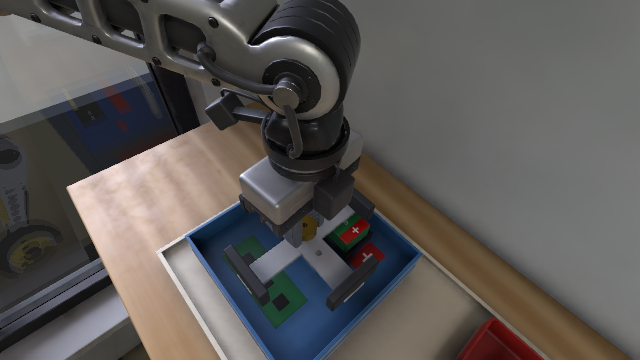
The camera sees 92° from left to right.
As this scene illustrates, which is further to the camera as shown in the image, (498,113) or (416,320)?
(416,320)

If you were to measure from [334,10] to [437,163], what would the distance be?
1.180 feet

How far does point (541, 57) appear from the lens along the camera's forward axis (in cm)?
31.1

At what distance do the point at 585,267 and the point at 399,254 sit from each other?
0.227 m

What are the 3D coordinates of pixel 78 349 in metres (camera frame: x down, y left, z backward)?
(0.451, 0.643, -0.821)

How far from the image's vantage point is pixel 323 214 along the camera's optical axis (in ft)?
0.888

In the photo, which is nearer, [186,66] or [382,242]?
[186,66]

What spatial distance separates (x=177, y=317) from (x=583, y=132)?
516 millimetres

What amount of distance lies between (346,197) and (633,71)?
270 mm

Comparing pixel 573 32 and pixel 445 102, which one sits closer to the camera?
pixel 573 32

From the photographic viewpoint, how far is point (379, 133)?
551 millimetres

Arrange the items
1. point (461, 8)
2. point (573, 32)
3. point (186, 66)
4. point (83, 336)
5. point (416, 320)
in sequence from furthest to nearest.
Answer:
1. point (83, 336)
2. point (416, 320)
3. point (461, 8)
4. point (573, 32)
5. point (186, 66)

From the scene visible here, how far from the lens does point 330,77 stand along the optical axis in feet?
0.552

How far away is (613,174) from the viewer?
31.5 cm

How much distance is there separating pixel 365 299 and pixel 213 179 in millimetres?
329

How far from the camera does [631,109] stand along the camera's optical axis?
27.9cm

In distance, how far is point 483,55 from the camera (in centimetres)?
35.2

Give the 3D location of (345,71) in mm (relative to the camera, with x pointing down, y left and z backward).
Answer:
(-60, -14, -170)

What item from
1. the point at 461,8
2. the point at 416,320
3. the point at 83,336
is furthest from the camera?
the point at 83,336

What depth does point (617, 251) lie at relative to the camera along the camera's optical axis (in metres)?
0.349

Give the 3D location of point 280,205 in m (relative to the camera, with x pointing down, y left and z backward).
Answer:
(0.019, 0.030, -0.231)

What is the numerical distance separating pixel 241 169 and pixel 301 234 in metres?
0.269

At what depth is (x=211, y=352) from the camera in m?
0.378
